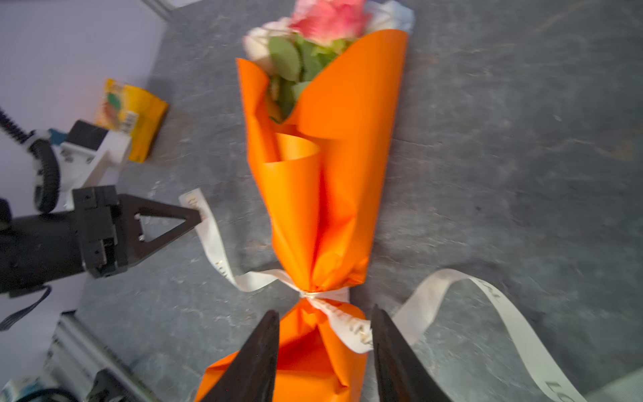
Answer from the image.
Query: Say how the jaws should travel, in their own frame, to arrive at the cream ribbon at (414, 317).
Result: Right by 8.7 centimetres / down by 11.0 centimetres / forward by 8.2 centimetres.
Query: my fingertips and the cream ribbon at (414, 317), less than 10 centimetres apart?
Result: No.
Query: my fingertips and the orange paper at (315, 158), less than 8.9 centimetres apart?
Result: No.
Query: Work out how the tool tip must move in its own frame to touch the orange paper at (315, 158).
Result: Left by 0.5 centimetres / up by 2.7 centimetres / forward by 12.0 centimetres.
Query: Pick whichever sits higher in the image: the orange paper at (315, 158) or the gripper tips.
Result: The orange paper at (315, 158).
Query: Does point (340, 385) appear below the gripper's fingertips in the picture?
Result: Yes.
